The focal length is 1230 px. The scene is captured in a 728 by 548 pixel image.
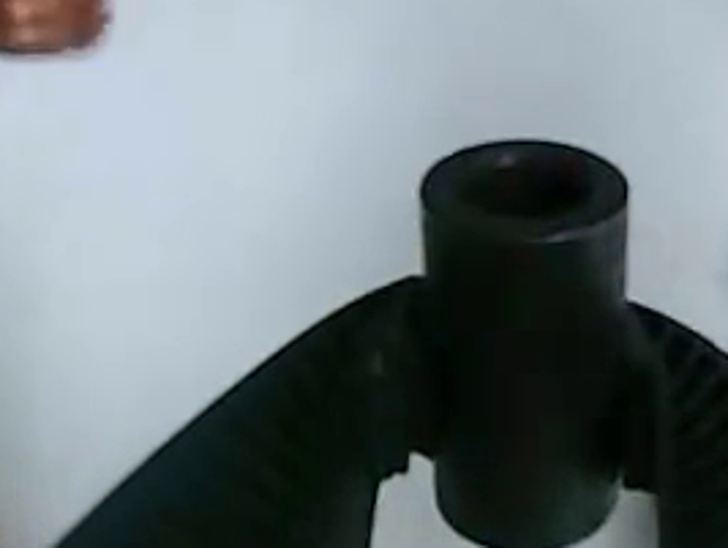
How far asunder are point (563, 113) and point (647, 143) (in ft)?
0.058

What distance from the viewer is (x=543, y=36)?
0.771 ft

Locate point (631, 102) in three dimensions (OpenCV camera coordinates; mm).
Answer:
(49, -32, 224)

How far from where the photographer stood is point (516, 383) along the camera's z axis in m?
0.125

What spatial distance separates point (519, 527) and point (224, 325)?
108 millimetres

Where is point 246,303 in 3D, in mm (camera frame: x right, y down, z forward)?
(-21, 5, 233)

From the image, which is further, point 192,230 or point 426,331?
point 192,230

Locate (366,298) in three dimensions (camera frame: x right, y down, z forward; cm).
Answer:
(0.0, 0.3, 13.8)

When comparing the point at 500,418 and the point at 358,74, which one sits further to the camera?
the point at 358,74

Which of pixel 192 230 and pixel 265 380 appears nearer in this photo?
pixel 265 380

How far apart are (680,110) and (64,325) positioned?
12.2cm

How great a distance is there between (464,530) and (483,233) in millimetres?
37

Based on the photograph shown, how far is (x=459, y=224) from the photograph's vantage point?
0.399 feet

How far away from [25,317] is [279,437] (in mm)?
145

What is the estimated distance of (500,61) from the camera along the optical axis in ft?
0.774

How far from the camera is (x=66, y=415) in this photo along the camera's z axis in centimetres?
23.6

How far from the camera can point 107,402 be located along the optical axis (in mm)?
235

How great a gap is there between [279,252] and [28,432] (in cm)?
5.4

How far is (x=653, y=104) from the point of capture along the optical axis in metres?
0.222

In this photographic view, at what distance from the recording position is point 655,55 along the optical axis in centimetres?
22.6

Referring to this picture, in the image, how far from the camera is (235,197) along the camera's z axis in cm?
24.3
